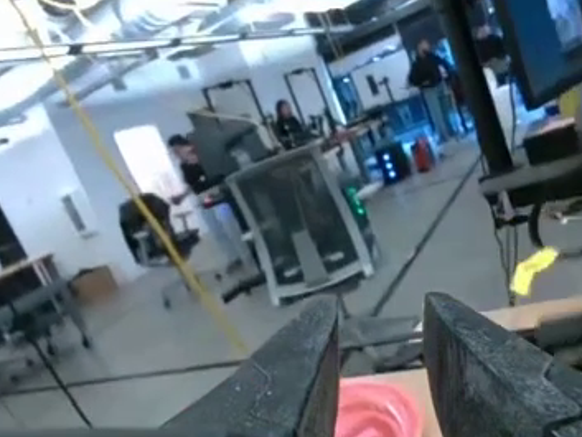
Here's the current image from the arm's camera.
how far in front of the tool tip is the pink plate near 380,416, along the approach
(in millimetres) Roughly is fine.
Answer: 223 mm
